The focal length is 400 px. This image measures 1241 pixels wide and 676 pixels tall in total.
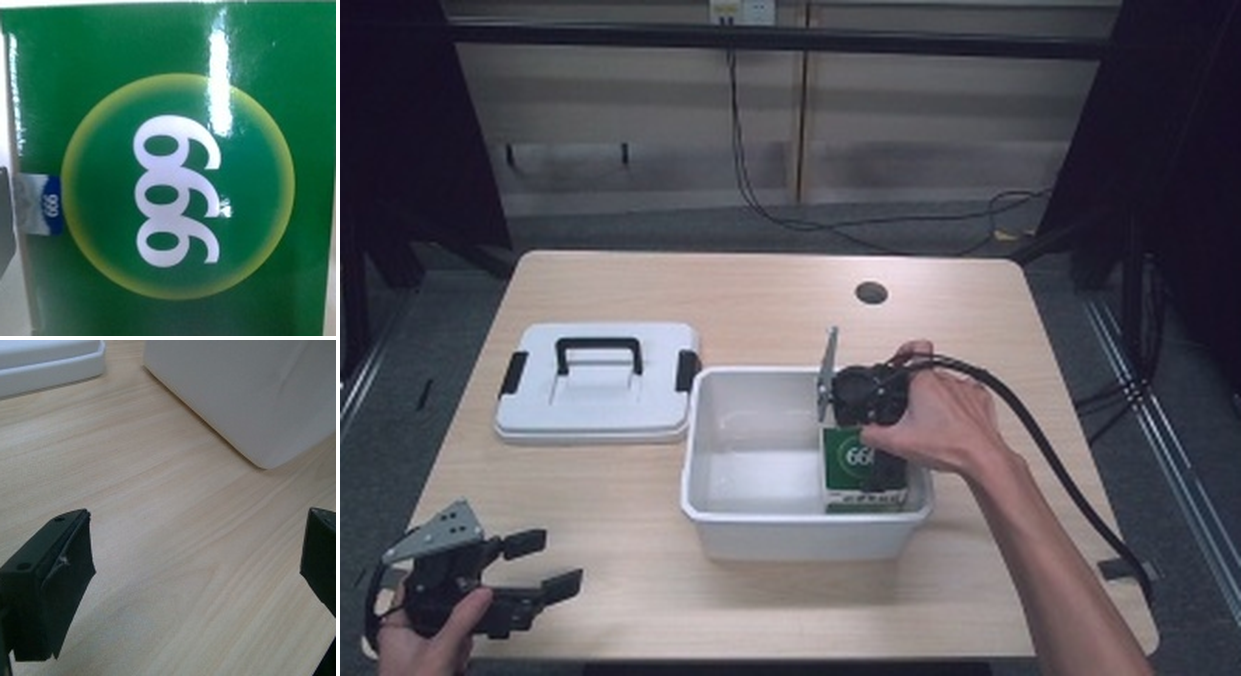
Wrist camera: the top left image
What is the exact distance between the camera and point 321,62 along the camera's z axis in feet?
0.254

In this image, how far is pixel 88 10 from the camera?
0.273 ft

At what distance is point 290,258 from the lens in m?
0.085

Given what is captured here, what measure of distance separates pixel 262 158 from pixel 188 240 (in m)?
0.022

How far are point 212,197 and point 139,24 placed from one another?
0.119 ft

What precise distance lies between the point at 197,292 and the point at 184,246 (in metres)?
0.011

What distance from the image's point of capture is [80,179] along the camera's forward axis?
0.267 ft

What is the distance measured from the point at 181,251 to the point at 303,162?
1.20 inches

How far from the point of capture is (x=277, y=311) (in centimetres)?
8.7

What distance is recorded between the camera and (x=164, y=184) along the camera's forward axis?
3.19 inches

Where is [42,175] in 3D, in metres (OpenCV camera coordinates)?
(-0.026, 0.002, 0.082)

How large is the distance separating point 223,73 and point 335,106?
23 millimetres

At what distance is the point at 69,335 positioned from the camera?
0.291 ft

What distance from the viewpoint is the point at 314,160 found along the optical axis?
0.081 meters

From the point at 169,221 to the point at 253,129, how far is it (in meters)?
0.025

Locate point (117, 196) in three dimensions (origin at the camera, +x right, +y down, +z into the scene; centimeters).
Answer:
(-1.0, 0.6, 8.2)

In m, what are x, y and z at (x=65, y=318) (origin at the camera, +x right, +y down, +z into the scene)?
(-0.022, 0.033, 0.088)

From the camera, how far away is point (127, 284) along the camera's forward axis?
0.085m
